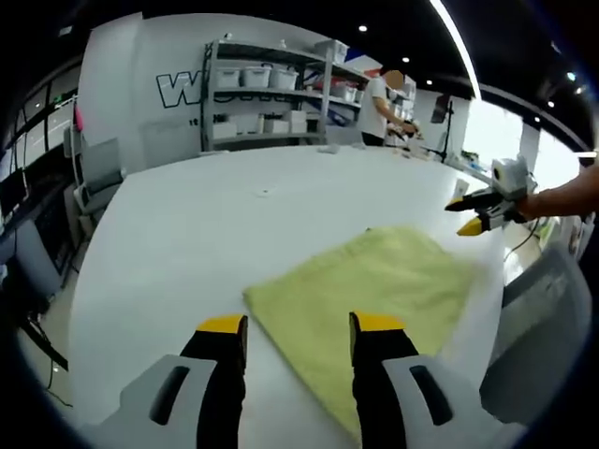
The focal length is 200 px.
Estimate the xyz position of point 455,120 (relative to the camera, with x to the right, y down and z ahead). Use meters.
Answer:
(4.214, -2.887, 3.732)

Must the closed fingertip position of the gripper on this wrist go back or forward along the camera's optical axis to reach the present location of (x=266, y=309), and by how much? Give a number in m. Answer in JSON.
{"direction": "forward", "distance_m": 0.090}

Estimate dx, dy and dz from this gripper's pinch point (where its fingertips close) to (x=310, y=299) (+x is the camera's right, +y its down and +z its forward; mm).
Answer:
(11, 40, 104)

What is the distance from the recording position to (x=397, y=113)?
3.526 m

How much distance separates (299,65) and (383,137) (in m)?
1.953

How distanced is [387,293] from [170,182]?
0.686 m

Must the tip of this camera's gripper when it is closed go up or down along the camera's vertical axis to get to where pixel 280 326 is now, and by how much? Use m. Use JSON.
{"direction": "down", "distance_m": 0.061}

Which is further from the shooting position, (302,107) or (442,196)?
(302,107)

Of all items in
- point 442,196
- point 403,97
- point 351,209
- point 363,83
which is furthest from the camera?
point 403,97

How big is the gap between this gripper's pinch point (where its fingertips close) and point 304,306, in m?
0.107

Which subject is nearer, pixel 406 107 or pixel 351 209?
pixel 351 209

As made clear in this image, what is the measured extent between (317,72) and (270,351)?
3.652 metres

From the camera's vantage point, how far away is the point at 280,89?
6.112 feet

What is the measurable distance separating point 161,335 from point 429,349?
30.9cm

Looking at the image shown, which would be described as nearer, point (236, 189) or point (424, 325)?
point (424, 325)

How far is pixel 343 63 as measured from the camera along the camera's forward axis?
7.295 ft

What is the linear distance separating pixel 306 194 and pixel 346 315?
1.177 ft

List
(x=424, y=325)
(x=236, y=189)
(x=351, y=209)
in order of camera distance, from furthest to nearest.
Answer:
(x=236, y=189)
(x=351, y=209)
(x=424, y=325)

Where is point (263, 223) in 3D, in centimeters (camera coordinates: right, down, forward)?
(-7.7, -0.2, 38.0)

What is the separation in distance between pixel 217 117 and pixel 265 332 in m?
2.688

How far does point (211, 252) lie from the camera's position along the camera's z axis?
0.293m

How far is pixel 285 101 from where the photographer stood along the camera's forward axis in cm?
263.8

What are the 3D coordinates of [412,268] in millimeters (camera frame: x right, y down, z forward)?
(179, 73, 286)

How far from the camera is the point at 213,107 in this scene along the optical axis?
2045 millimetres

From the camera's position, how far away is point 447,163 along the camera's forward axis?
2543 millimetres

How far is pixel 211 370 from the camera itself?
0.162 feet

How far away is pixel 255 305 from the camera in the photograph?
8.56 inches
